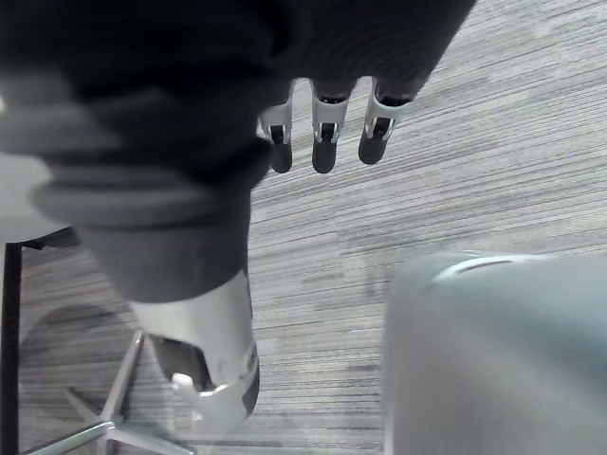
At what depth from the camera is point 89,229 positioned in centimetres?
4.6

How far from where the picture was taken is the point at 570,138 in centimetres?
51.1

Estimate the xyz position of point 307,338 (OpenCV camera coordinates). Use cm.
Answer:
(2.6, 21.7, 62.0)

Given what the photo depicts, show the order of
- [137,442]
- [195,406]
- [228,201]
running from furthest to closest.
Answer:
[137,442]
[195,406]
[228,201]

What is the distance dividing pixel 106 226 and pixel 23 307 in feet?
4.804

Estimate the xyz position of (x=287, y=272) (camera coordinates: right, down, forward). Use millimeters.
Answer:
(-19, 79, 671)

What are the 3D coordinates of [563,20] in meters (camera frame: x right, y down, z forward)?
(0.539, -0.440, 0.554)

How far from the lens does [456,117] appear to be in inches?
23.44

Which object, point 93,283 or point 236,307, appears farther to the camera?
point 93,283

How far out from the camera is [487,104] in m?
0.577

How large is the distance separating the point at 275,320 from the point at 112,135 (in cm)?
65.3

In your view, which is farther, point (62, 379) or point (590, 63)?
point (62, 379)

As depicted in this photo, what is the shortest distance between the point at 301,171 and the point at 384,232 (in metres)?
0.260

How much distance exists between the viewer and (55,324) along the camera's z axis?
0.971 metres

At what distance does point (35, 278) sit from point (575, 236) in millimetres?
1586

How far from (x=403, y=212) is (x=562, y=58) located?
1.383 ft

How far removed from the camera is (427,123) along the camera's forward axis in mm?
616

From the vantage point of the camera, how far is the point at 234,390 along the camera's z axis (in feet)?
0.245

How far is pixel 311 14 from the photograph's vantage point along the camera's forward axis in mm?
44

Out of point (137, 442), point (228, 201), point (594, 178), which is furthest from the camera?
point (137, 442)

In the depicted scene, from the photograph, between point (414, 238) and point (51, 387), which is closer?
point (414, 238)

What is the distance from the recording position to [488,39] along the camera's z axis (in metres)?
0.603

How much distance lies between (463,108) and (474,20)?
219mm
